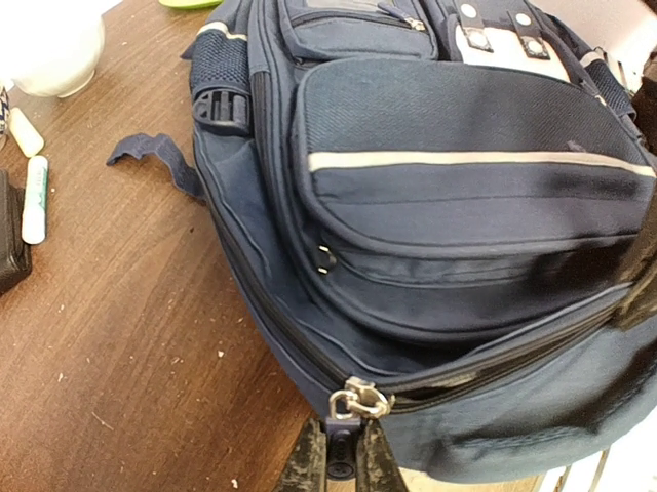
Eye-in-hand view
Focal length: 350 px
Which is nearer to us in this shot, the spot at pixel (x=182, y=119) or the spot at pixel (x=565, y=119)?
spot at pixel (x=565, y=119)

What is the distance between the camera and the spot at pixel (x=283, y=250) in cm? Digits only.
14.3

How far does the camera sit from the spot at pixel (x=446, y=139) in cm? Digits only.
15.1

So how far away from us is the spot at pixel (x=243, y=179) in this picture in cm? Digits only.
15.8

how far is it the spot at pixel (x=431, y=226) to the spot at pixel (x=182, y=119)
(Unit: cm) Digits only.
22.9

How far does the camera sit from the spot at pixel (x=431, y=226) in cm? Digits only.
13.2

